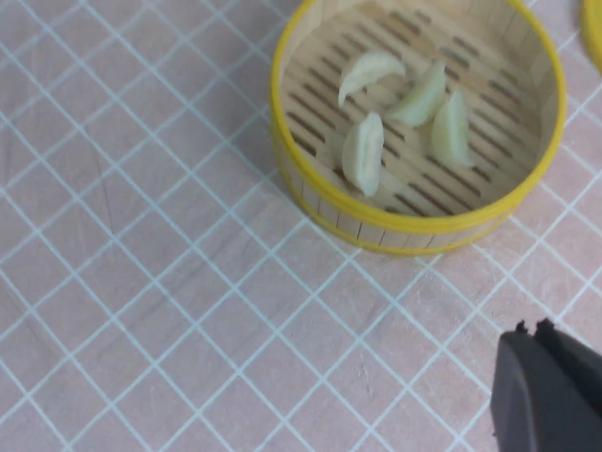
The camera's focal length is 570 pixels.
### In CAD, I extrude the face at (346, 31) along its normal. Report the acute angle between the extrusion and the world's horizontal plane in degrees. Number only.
74

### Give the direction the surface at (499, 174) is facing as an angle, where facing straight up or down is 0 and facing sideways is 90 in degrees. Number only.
15

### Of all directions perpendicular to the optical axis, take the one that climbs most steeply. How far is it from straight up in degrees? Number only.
71

